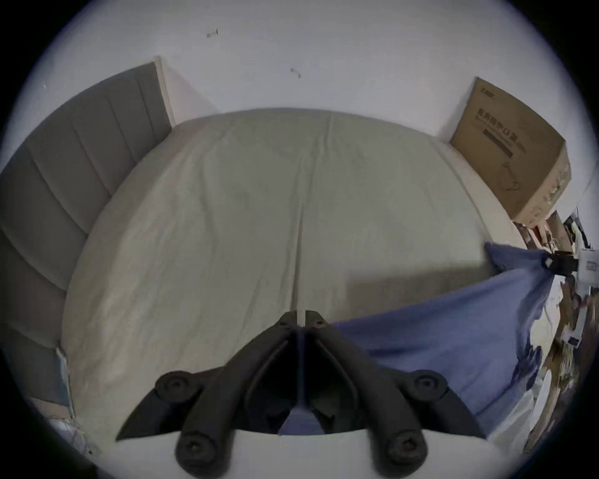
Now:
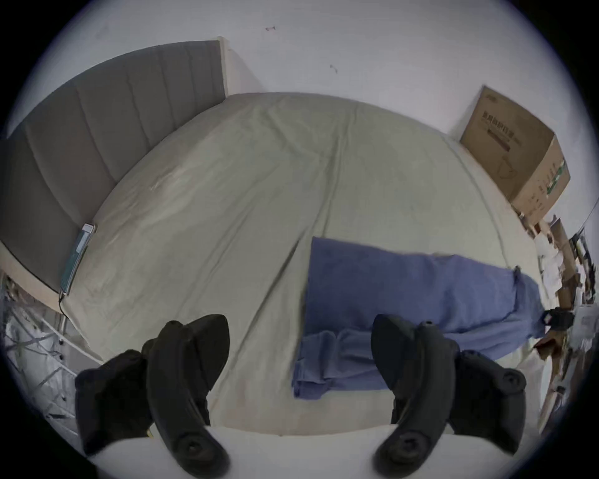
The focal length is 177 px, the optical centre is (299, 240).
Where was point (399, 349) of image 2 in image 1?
on the gripper
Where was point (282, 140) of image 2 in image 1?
[209, 234]
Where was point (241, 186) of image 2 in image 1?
[166, 348]
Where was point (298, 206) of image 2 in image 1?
hidden
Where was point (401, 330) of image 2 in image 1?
on the gripper
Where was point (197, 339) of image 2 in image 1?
on the gripper
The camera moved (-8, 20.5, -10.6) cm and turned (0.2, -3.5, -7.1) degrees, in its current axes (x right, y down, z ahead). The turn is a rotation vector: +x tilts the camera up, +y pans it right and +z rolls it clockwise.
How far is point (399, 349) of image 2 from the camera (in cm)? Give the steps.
In image 1: it moves with the camera, so can't triangulate
Depth by eye: about 6.6 cm
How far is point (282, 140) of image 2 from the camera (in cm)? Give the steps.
In image 1: (209, 234)
Lens distortion: too large to triangulate
Depth by eye: about 36.4 cm
